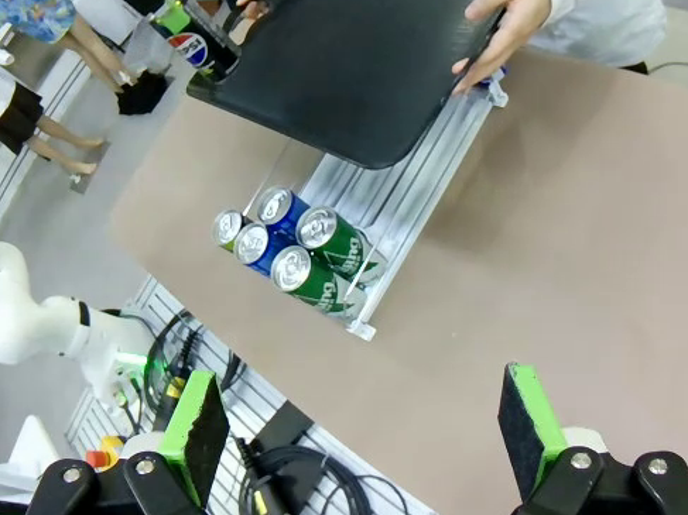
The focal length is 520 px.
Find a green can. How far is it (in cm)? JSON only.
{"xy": [298, 274], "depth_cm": 54.0}
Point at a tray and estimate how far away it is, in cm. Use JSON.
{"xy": [342, 69], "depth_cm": 58.5}
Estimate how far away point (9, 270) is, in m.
0.729
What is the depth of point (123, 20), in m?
3.457
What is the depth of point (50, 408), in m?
2.310
